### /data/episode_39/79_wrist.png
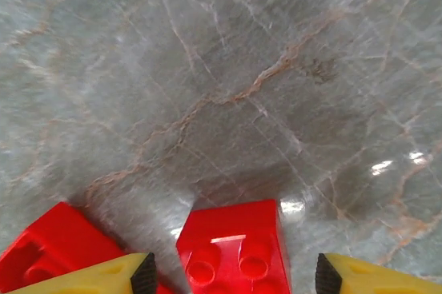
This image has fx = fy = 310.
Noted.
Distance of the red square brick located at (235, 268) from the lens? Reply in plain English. Looks like 9.7 centimeters.
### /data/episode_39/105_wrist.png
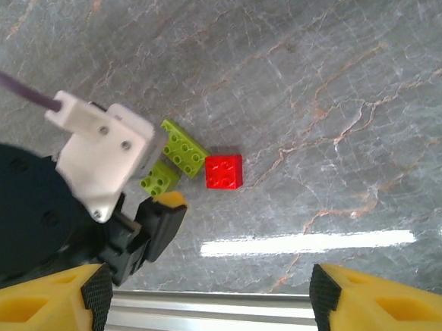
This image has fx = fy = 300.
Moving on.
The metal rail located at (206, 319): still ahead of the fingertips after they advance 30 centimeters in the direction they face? Nope
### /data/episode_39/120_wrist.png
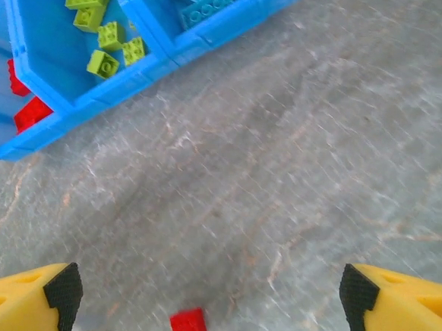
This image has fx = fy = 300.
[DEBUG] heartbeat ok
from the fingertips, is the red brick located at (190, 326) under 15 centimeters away Nope
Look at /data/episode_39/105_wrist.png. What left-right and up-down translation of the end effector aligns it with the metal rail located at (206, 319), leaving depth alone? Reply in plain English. About 0.4 centimeters to the left and 24.0 centimeters down.
